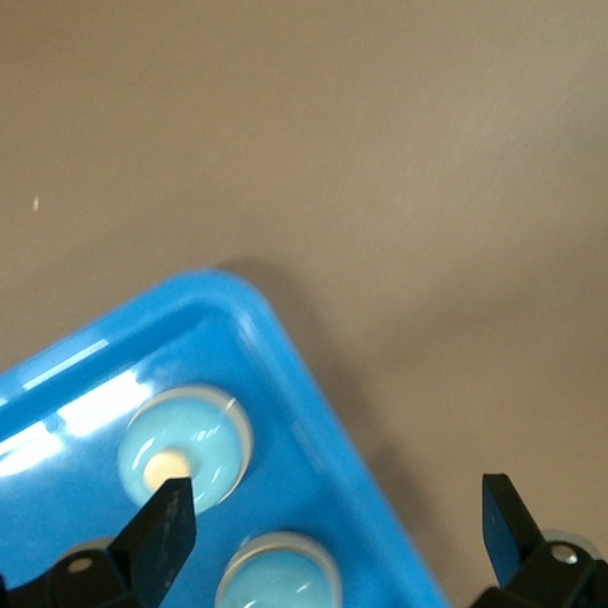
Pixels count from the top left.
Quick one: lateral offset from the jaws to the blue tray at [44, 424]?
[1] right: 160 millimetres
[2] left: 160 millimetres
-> 2
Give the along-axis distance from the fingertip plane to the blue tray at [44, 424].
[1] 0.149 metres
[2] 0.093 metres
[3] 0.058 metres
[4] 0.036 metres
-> 2
